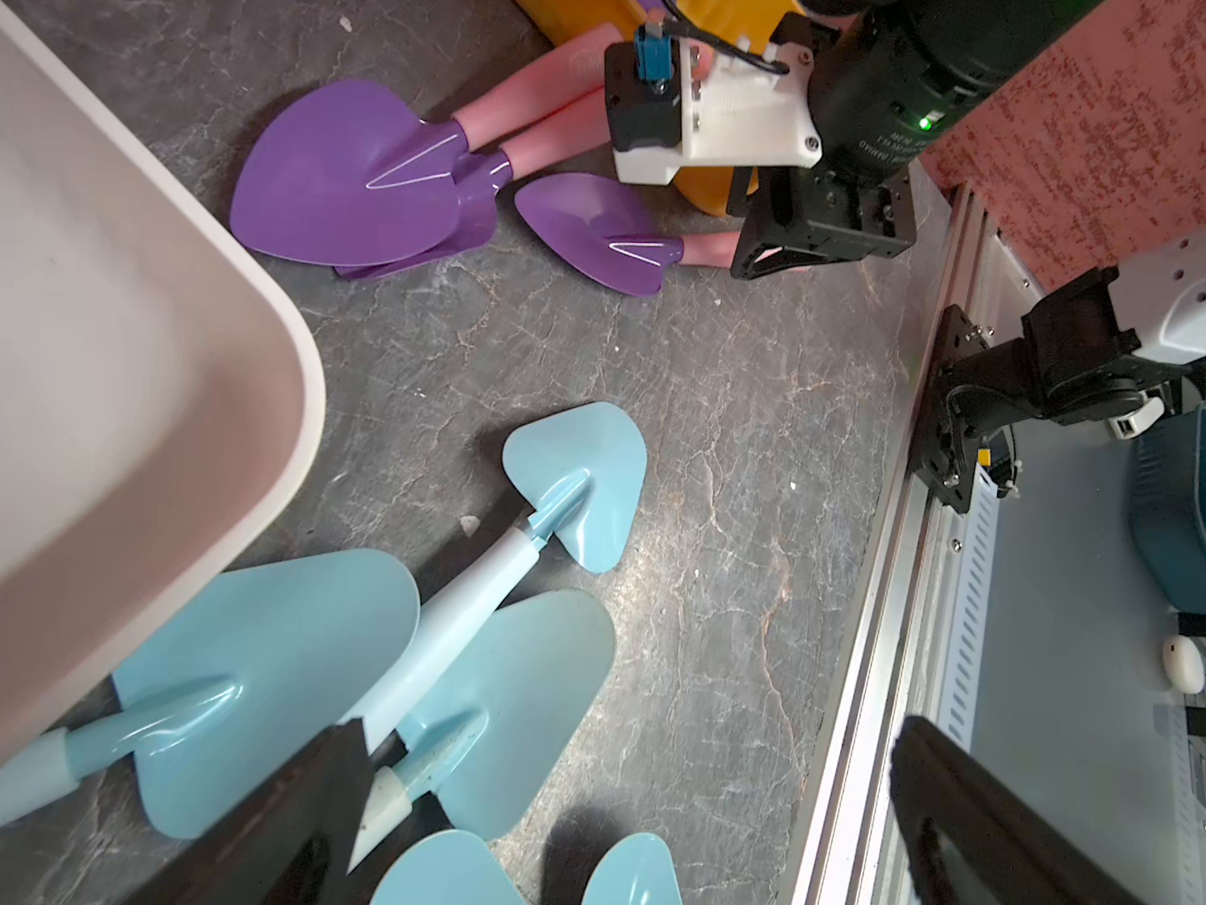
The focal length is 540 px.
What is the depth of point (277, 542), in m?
0.202
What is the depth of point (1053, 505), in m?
0.555
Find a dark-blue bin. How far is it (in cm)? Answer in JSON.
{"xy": [1191, 495], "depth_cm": 59.8}
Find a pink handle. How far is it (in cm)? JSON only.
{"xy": [564, 73], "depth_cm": 28.0}
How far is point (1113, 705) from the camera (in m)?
0.515
